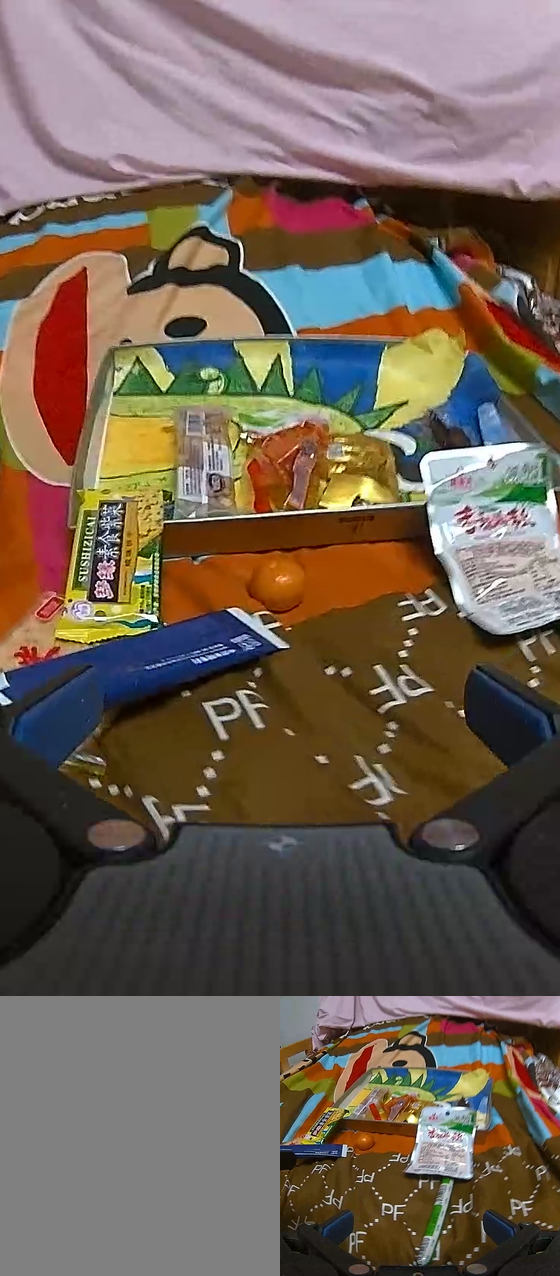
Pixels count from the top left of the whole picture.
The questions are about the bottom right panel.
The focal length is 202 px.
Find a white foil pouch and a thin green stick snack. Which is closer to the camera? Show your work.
White foil pouch: pixel (443, 1144), depth: about 33.3 cm
Thin green stick snack: pixel (437, 1220), depth: about 23.3 cm
Depths: 23.3 < 33.3
Answer: thin green stick snack
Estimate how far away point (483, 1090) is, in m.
0.453
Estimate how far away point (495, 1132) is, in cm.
34.2
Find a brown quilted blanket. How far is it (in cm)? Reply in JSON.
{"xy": [389, 1193], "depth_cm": 28.2}
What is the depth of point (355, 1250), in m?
0.215
